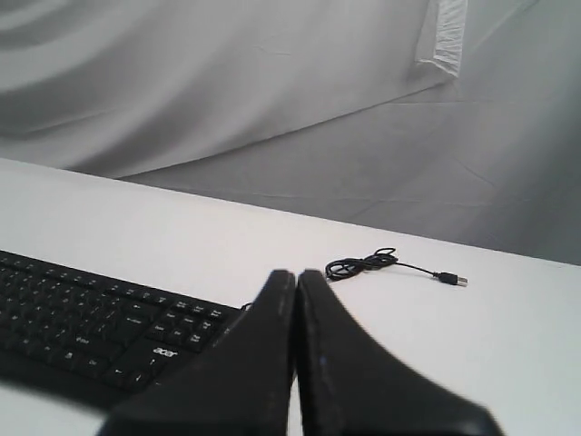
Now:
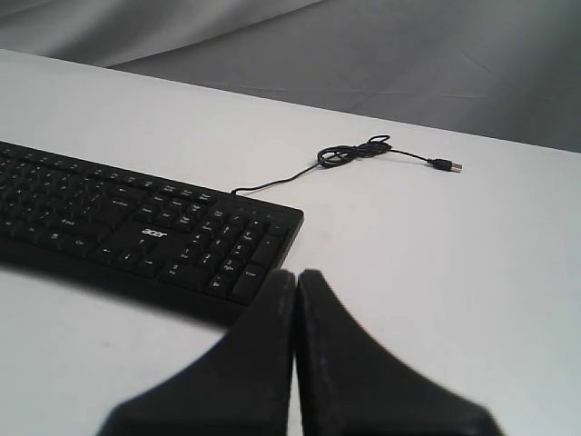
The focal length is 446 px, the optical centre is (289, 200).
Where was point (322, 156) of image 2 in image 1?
[330, 269]
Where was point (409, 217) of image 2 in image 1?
[418, 334]
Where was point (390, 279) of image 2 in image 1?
hidden
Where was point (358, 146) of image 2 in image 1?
[364, 259]
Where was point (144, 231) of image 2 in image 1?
[156, 350]
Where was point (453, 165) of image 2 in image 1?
[459, 279]
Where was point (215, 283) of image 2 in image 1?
hidden
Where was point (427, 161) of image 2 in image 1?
[432, 274]
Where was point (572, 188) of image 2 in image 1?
[578, 303]
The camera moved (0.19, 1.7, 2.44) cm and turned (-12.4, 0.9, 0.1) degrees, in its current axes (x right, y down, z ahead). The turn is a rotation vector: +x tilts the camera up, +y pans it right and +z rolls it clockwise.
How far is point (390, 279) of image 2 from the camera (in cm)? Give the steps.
Same point in image 1: hidden, so can't triangulate
Depth ≈ 38.3 cm
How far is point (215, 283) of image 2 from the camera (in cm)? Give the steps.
Same point in image 1: hidden, so can't triangulate
Depth ≈ 33.5 cm
